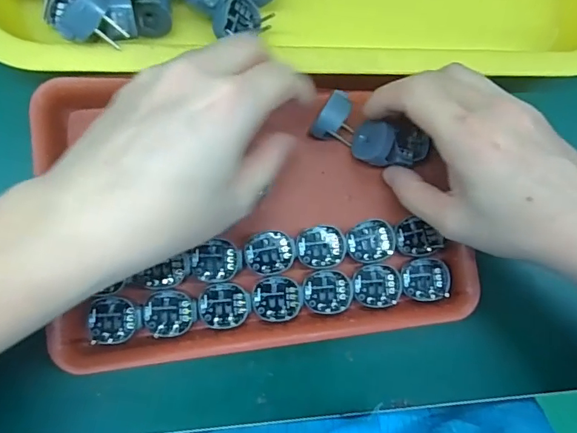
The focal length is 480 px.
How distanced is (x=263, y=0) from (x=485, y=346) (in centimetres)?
25.1

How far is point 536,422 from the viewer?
287 millimetres

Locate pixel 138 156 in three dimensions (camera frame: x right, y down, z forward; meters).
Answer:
(-0.057, -0.023, 0.180)

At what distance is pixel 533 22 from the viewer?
29.9cm

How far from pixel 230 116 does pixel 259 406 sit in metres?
0.174

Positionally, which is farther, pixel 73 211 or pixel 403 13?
pixel 403 13

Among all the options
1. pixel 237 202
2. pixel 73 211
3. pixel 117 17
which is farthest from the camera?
pixel 117 17

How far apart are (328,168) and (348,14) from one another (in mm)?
101

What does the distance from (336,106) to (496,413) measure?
211 mm

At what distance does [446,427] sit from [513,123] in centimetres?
17.6

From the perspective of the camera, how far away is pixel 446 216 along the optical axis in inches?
9.60

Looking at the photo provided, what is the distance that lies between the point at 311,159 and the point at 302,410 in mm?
150

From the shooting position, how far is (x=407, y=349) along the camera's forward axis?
0.291m

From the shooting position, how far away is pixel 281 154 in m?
0.236

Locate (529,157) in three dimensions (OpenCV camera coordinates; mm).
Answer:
(110, -27, 217)

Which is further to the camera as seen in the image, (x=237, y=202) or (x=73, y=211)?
(x=237, y=202)

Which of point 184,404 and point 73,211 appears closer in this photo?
point 73,211

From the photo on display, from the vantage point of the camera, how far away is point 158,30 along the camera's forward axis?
0.278 meters

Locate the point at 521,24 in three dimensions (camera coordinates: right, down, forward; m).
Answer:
(0.147, -0.121, 0.300)

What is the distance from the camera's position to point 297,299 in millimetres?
273

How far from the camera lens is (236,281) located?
270mm

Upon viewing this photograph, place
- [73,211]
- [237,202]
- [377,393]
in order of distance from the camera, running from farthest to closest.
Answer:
[377,393]
[237,202]
[73,211]

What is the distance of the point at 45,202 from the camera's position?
0.171m
